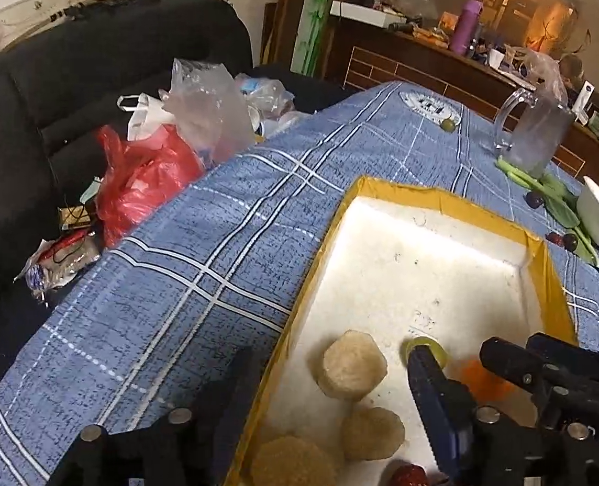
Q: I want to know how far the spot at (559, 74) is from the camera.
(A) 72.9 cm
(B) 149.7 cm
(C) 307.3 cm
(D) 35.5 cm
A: (A) 72.9 cm
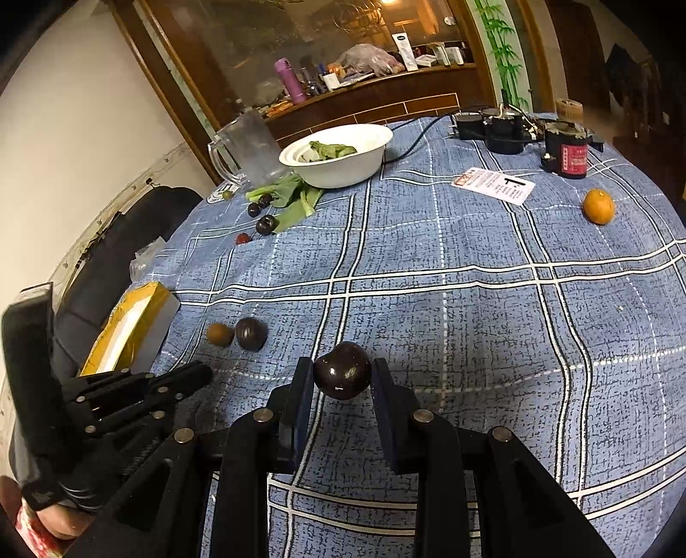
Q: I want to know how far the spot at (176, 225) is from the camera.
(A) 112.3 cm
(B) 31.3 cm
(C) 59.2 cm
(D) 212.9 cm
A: (A) 112.3 cm
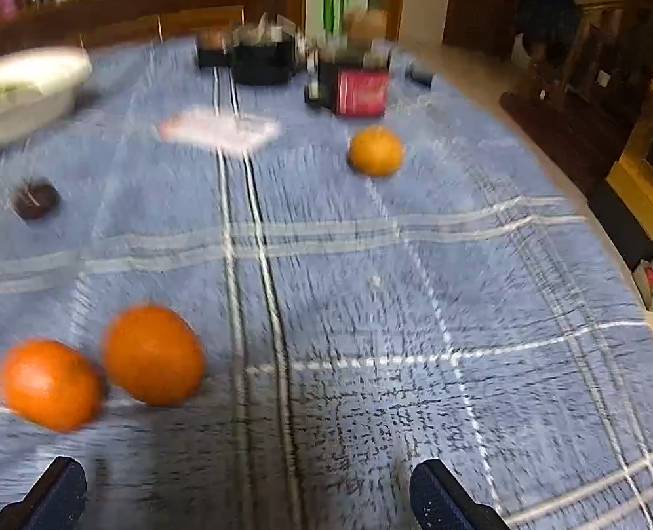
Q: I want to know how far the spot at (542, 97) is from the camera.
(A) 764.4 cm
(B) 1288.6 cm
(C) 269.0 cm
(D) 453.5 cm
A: (C) 269.0 cm
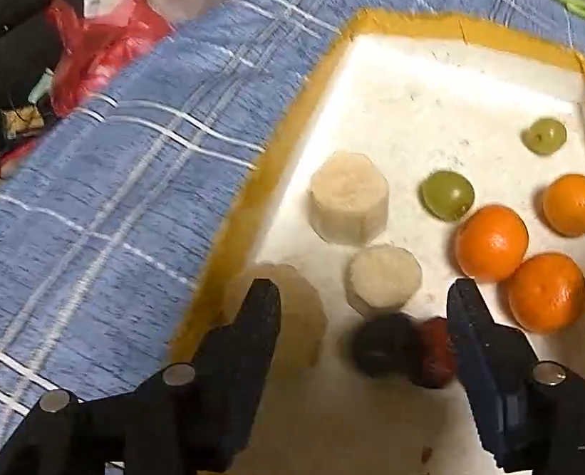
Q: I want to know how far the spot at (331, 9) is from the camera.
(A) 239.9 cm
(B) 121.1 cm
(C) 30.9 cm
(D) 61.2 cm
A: (C) 30.9 cm
